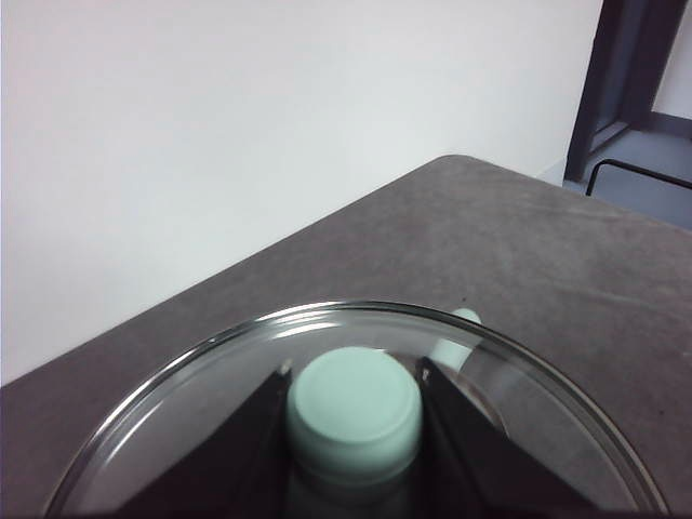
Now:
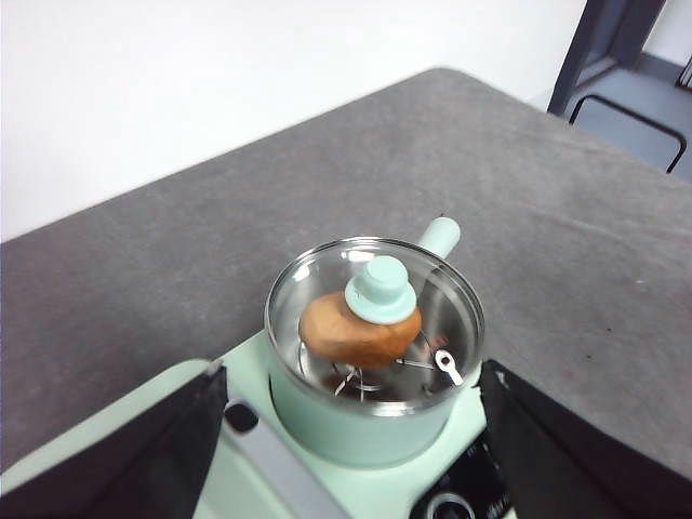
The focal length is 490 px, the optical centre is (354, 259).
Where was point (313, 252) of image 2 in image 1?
hidden
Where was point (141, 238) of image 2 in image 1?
[163, 354]
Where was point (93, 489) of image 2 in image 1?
on the gripper
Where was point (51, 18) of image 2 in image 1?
[72, 159]
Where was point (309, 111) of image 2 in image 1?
[324, 211]
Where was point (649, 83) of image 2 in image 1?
[664, 140]
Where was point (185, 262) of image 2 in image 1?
hidden
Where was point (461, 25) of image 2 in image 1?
[463, 114]
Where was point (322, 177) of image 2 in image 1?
[340, 274]
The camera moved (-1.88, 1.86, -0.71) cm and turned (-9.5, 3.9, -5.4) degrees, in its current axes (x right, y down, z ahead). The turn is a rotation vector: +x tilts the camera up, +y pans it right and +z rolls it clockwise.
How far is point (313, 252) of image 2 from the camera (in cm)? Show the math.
Match in image 1: hidden, so can't triangulate
Depth by eye: about 38.1 cm
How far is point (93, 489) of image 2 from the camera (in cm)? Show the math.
Match in image 1: it moves with the camera, so can't triangulate
Depth by eye: about 7.2 cm
